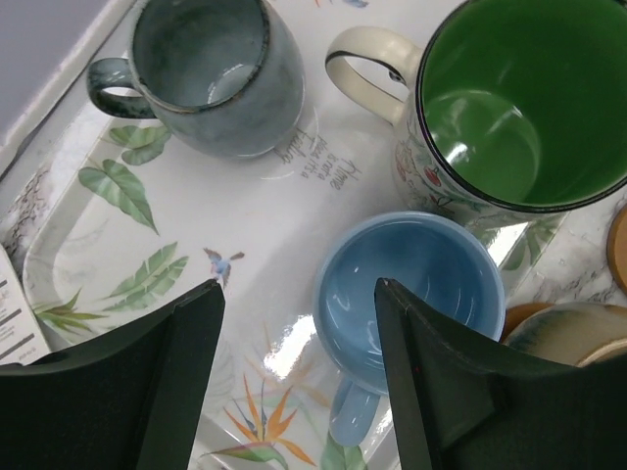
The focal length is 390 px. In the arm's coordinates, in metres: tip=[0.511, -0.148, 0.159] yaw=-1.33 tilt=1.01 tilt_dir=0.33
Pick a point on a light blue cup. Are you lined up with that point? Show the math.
Light blue cup: at (421, 250)
Where the gripper would land if lowered vertically: (313, 288)
Gap right in the picture: about 0.059 m
Gap up in the picture: about 0.024 m
Picture right, in the arm's axes = (cos(yaw), sin(yaw)) = (cos(-1.33), sin(-1.33)) = (0.238, -0.971)
Picture up, in the arm's axes = (-sin(yaw), cos(yaw)) = (0.971, 0.238)
Move = gap right * picture right + gap up * picture up = 0.059 * (0.238, -0.971) + 0.024 * (0.971, 0.238) = (0.037, -0.052) m
Goal = tip + move = (0.511, -0.148) + (0.037, -0.052) = (0.548, -0.200) m
Distance to move = sqrt(0.037^2 + (-0.052)^2) = 0.064 m
Lined up (within 0.02 m)? 0.064 >= 0.02, so no
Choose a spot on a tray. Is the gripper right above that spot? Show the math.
Tray: at (256, 224)
Where the gripper would land if lowered vertically: (313, 288)
Gap right in the picture: about -0.054 m
Gap up in the picture: about 0.047 m
Picture right, in the arm's axes = (cos(yaw), sin(yaw)) = (cos(-1.33), sin(-1.33)) = (0.238, -0.971)
Picture up, in the arm's axes = (-sin(yaw), cos(yaw)) = (0.971, 0.238)
Move = gap right * picture right + gap up * picture up = -0.054 * (0.238, -0.971) + 0.047 * (0.971, 0.238) = (0.033, 0.064) m
Goal = tip + move = (0.511, -0.148) + (0.033, 0.064) = (0.544, -0.084) m
Distance to move = sqrt(0.033^2 + 0.064^2) = 0.072 m
Lined up (within 0.02 m)? 0.072 >= 0.02, so no
